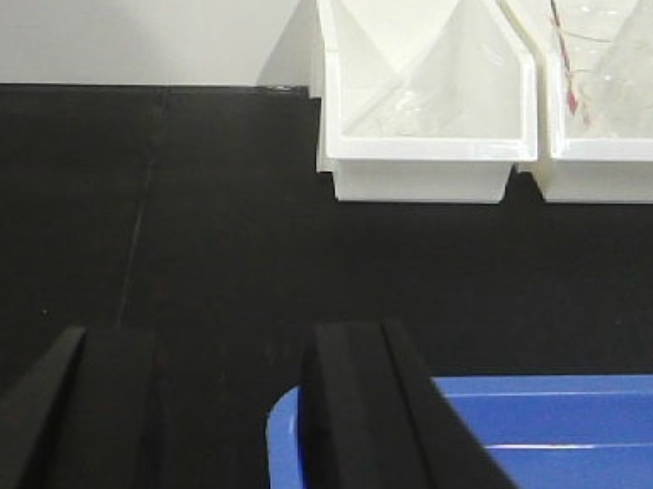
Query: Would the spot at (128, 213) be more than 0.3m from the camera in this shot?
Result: Yes
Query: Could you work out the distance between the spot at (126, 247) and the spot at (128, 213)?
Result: 0.043m
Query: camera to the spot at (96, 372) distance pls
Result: 0.100m
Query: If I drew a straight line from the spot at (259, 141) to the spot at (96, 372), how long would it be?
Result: 0.647m
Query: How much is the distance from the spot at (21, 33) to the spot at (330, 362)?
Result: 0.751m
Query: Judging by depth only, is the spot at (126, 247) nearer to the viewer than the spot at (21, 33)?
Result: Yes
